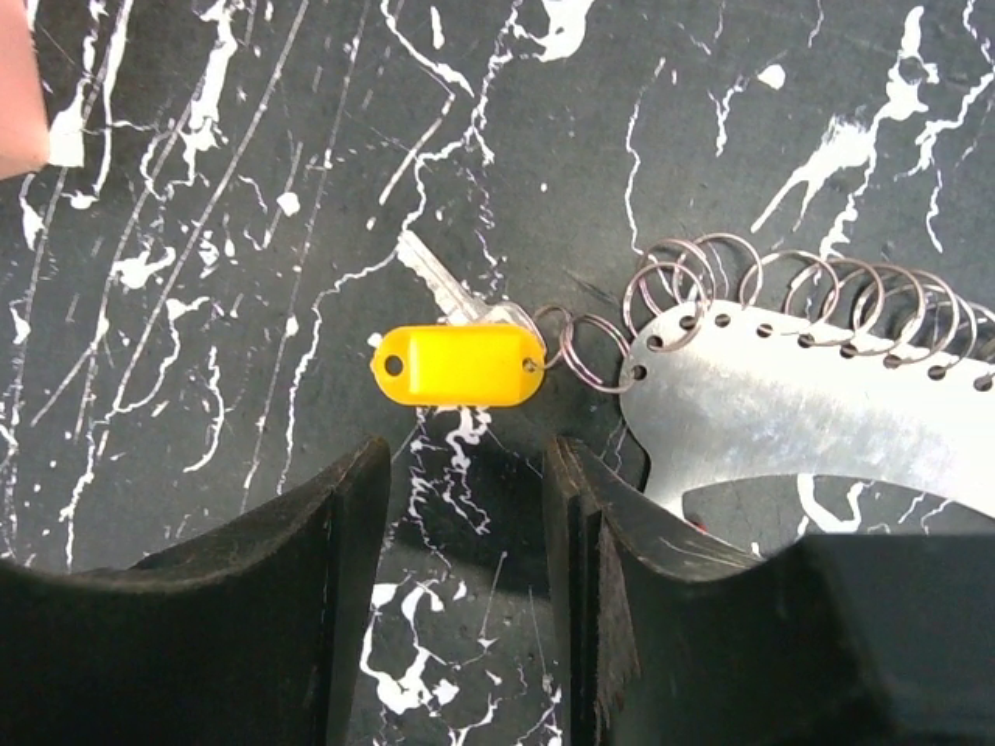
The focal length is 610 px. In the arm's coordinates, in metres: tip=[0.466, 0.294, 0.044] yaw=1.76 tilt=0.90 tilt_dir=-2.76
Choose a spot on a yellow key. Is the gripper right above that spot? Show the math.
Yellow key: pixel (478, 364)
Going straight down, the gripper lands at: (486, 439)
Error right in the image: about -0.001 m
Error up in the image: about 0.021 m
Image right, in the arm's axes = (cos(yaw), sin(yaw)) = (cos(1.76), sin(1.76)) = (-0.188, 0.982)
Image up, in the arm's axes = (-sin(yaw), cos(yaw)) = (-0.982, -0.188)
Move = error right * image right + error up * image up = -0.001 * (-0.188, 0.982) + 0.021 * (-0.982, -0.188) = (-0.020, -0.005) m
Goal = tip + move = (0.466, 0.294) + (-0.020, -0.005) = (0.446, 0.289) m
Length of the move = sqrt((-0.020)^2 + (-0.005)^2) = 0.021 m
Lined up (within 0.02 m)? 0.021 >= 0.02, so no
